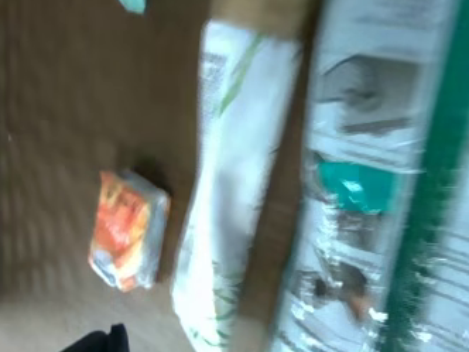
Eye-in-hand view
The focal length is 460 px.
Q: Give me the longest visible dimension of the small orange packet. (in centimeters)
A: 7.8
